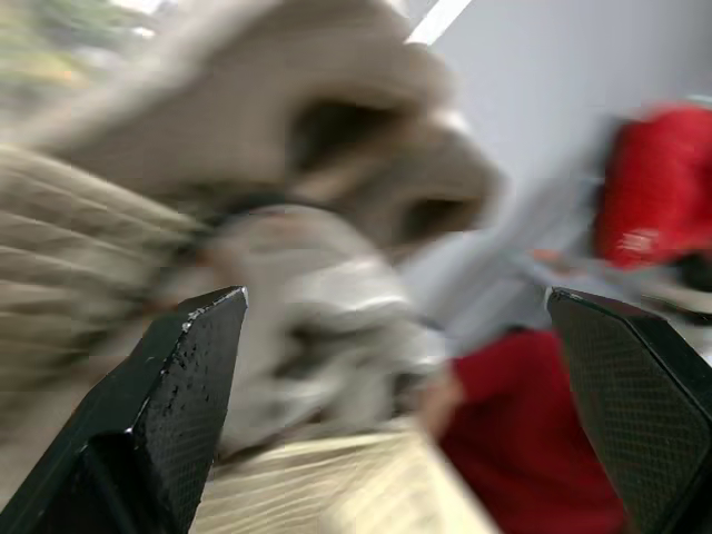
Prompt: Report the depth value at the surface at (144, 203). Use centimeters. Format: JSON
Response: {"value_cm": 14.4}

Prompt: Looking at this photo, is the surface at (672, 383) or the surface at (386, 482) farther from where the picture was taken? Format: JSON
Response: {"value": "surface at (386, 482)"}

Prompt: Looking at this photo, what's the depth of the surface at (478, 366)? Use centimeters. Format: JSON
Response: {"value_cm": 86.7}

